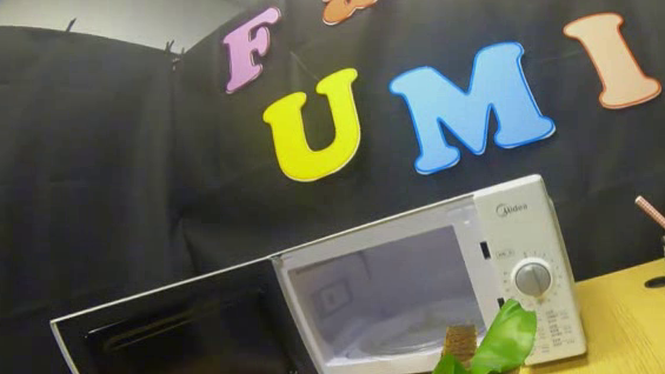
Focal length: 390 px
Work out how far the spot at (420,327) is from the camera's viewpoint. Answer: Looks like 575 mm.
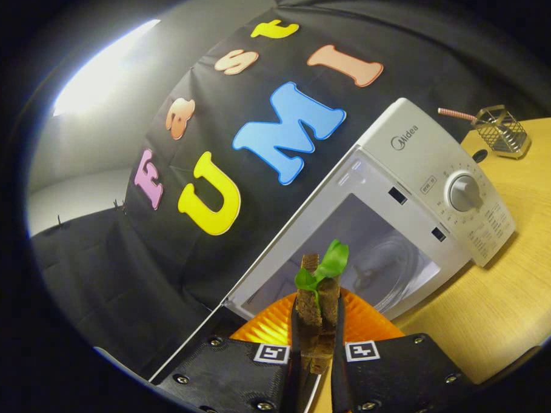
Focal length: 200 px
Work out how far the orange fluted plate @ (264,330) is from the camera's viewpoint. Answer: Looks like 84 mm.
